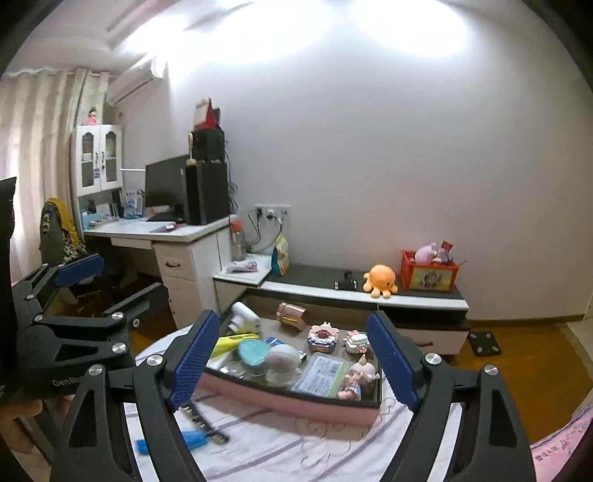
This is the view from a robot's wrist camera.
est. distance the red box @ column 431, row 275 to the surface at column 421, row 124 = 34.4 in
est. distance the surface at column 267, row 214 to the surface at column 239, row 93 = 34.8 in
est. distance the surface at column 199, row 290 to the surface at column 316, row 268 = 28.7 in
